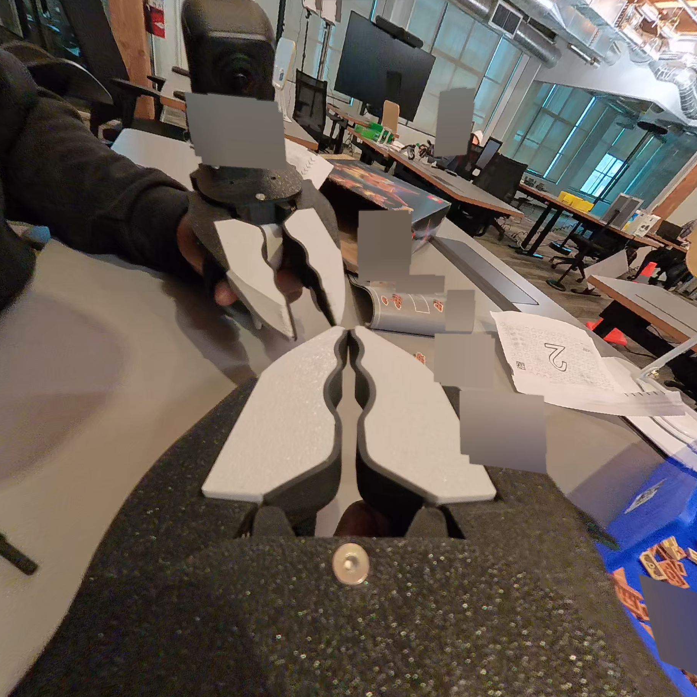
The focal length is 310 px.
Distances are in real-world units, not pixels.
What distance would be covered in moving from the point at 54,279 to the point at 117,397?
143mm

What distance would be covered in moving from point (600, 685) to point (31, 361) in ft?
0.938

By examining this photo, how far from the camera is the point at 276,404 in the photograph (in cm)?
8.6

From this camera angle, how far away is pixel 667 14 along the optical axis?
429.7cm

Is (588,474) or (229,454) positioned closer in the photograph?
(229,454)

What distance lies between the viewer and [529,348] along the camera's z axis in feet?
1.277

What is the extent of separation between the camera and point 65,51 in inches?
82.31

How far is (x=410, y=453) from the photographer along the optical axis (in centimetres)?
7.2

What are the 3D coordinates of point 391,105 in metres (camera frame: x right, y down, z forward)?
(0.430, -2.443, 3.107)

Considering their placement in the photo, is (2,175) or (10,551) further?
(2,175)

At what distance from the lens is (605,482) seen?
27.1 centimetres

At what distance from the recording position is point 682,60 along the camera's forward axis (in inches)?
179.58

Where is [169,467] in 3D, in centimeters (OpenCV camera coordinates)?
(-4.0, 2.6, 6.8)

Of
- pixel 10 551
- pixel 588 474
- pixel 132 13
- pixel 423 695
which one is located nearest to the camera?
pixel 423 695

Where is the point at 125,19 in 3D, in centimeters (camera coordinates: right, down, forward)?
(-140.4, -207.9, 197.2)

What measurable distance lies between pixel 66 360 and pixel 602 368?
0.571 meters

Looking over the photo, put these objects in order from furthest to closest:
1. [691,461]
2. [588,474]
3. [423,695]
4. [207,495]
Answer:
[588,474] > [691,461] > [207,495] > [423,695]

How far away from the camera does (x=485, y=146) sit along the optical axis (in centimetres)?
350.2

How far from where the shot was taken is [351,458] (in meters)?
0.214

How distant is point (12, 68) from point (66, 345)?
248 mm

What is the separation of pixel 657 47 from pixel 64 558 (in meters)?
7.987

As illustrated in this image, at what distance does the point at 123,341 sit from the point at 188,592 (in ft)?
0.780

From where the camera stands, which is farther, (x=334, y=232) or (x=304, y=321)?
(x=304, y=321)
